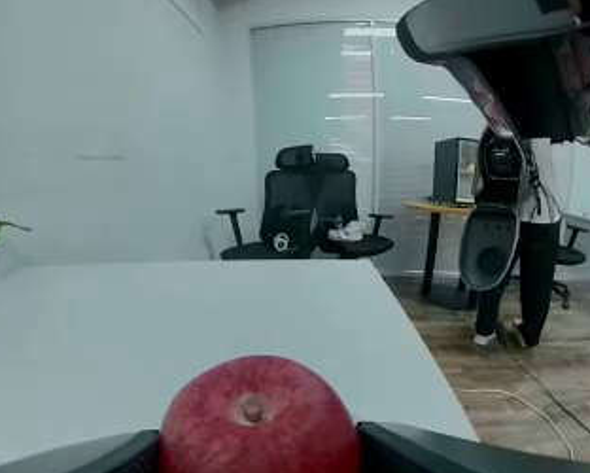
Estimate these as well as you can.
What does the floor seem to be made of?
Wood or wood-look planks
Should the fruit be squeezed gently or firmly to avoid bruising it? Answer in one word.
Gently
Estimate the camera's range to the surface at (237, 146). I need it in m. Tell me briefly.
Roughly 2.65 metres.
depth check: the surface at (464, 296) vs the apple at (261, 458), which is farther
Tell me briefly.
The farther one is the surface at (464, 296).
From the camera's point of view, which is nearer: the surface at (190, 256) or the surface at (104, 252)? Tell me briefly.
That would be the surface at (104, 252).
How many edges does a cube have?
A cube has twelve edges.
Range to the surface at (396, 87), in m? Tell me briefly.
It's about 2.54 metres away.
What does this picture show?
A gripper holds a red apple by a white table, with black office chairs, a desk and a standing person in the background.
